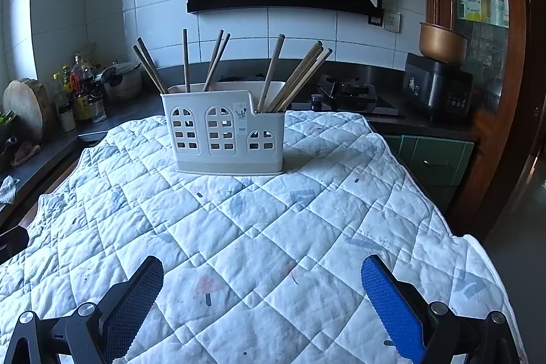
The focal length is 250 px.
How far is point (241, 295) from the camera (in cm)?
23.3
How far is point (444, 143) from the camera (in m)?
0.712
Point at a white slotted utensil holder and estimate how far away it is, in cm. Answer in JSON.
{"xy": [217, 134], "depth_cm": 37.5}
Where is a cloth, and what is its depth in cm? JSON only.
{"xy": [262, 329], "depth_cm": 20.1}
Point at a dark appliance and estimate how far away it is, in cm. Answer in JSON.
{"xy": [435, 87], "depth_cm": 68.6}
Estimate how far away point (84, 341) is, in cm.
4.8
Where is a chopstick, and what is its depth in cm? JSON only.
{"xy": [322, 58], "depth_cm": 26.5}
